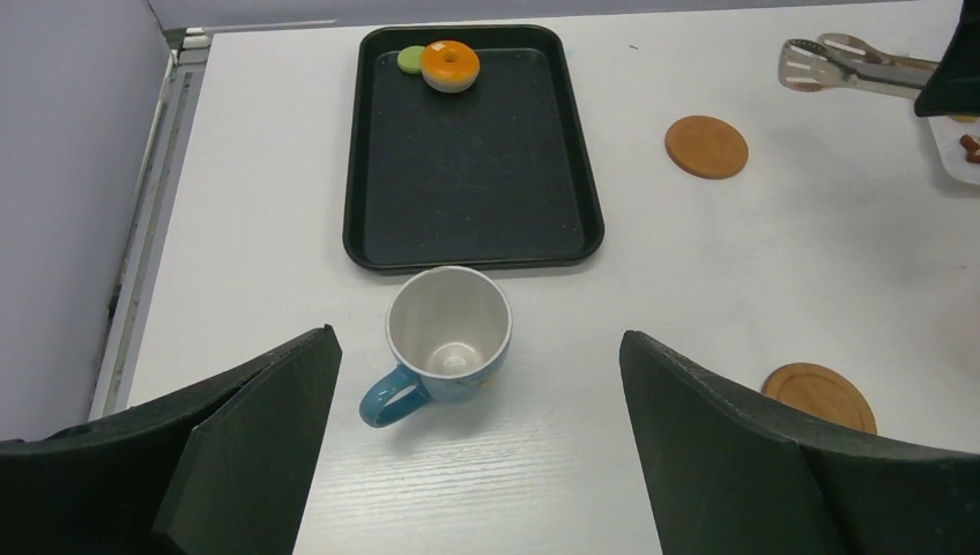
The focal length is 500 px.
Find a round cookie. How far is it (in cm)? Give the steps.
Position in the image: (705, 145)
Edge pixels: (666, 134), (745, 160)
Size in the image = sqrt((745 - 666)^2 + (160 - 134)^2) = 83 px
Physical size ≈ 8.9 cm
Distance from the camera = focal length * physical size / size in the image = 500 * 8.9 / 83 = 53.6 cm
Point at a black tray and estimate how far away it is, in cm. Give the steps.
Position in the image: (470, 185)
Edge pixels: (350, 151), (583, 145)
Size in the image = sqrt((583 - 350)^2 + (151 - 145)^2) = 233 px
Physical size ≈ 24.1 cm
Distance from the camera = focal length * physical size / size in the image = 500 * 24.1 / 233 = 51.7 cm
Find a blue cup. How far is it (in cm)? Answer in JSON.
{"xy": [451, 323], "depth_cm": 39.6}
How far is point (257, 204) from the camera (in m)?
0.49
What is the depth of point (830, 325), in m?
0.45
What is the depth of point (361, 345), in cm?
42.7
